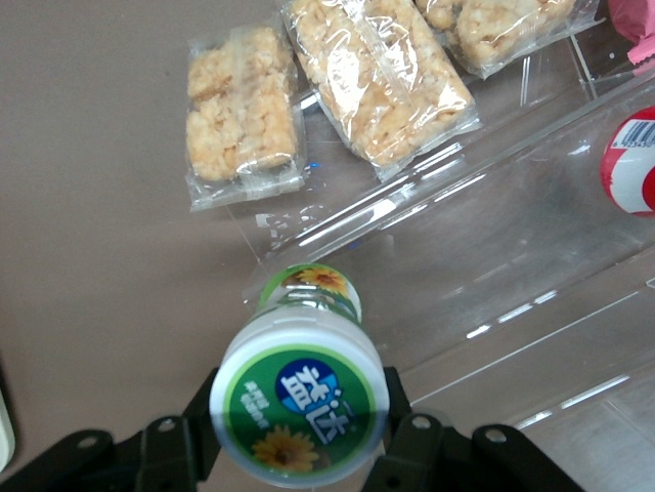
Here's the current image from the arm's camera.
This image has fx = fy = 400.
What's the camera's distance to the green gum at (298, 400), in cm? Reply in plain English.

11.7 centimetres or so.

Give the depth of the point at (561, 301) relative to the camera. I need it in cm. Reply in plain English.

About 28.9 centimetres from the camera.

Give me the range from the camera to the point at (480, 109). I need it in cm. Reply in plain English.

Looks like 26.0 centimetres.

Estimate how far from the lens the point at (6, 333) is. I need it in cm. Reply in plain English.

Approximately 29.5 centimetres.

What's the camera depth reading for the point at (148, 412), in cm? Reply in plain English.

It's 30.6 centimetres away.

